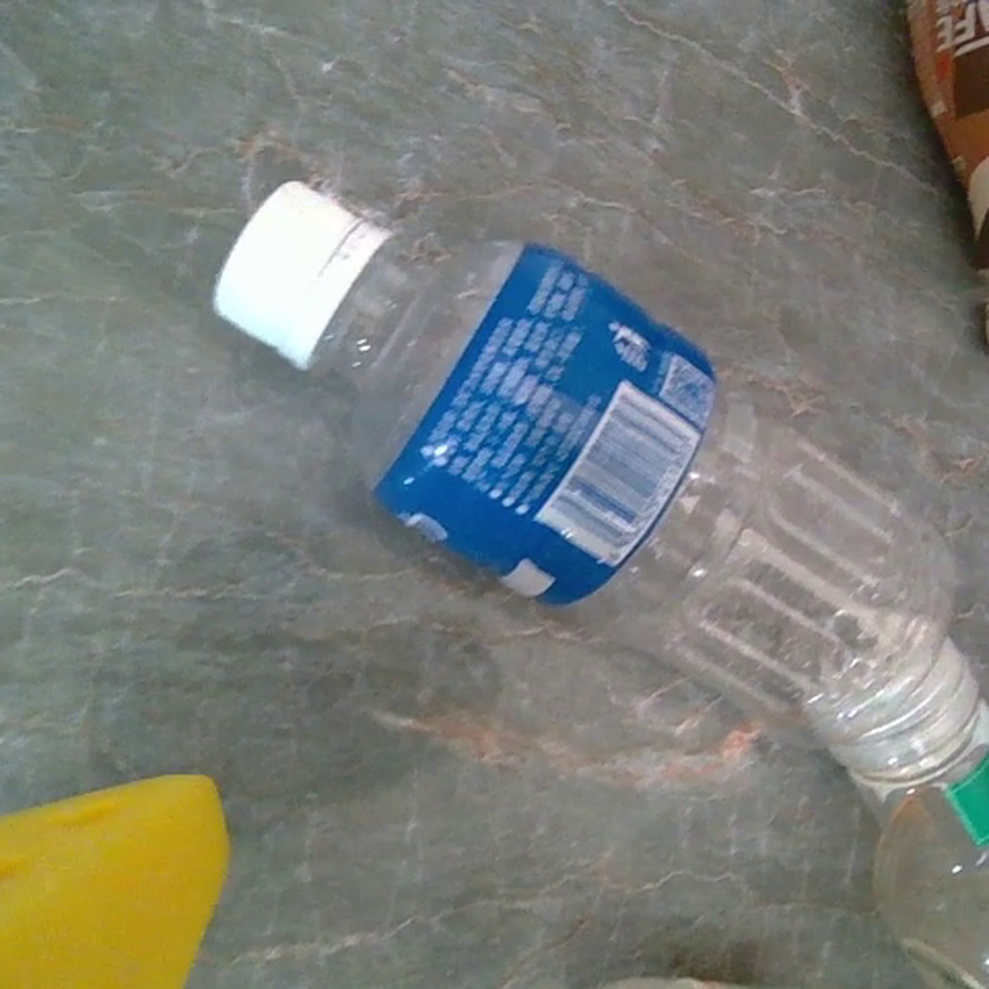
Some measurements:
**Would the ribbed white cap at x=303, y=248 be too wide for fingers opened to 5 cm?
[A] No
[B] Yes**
[A] No

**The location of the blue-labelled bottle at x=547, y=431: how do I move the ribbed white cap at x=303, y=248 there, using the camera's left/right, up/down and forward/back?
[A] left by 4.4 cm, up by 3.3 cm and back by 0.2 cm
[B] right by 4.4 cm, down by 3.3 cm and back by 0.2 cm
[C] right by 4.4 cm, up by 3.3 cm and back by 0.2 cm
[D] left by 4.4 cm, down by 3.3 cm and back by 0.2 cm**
[B] right by 4.4 cm, down by 3.3 cm and back by 0.2 cm

